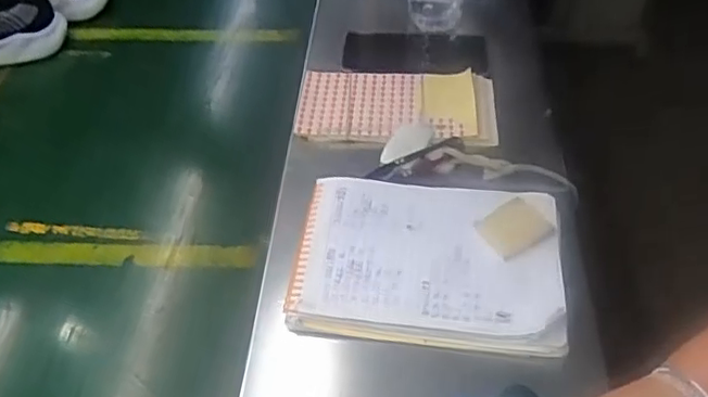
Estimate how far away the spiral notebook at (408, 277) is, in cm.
55.1
